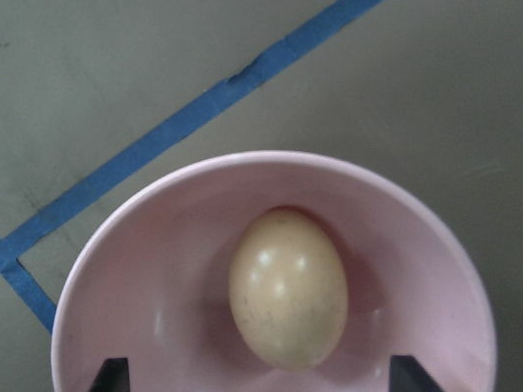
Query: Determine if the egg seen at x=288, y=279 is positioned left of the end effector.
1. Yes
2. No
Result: 2.
